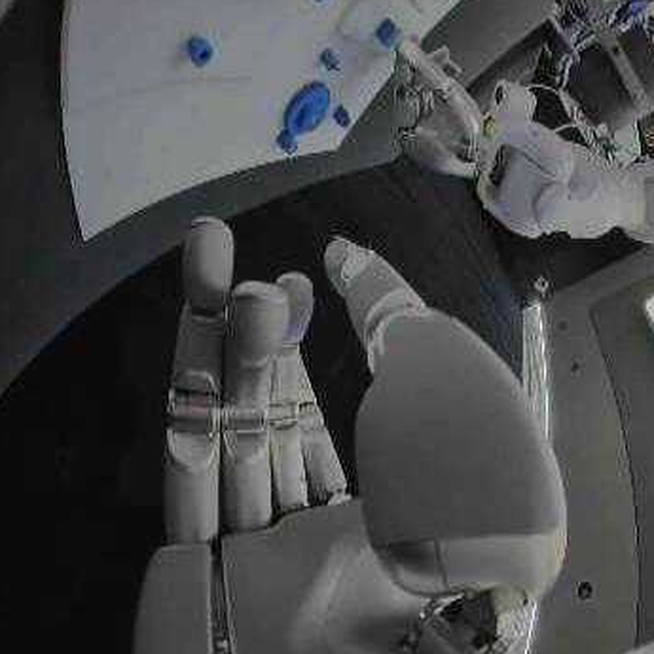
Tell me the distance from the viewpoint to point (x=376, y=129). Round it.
47 centimeters
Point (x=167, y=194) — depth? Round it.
21 centimeters
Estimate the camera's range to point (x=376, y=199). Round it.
117 centimeters
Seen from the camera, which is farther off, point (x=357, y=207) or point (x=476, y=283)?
point (x=476, y=283)
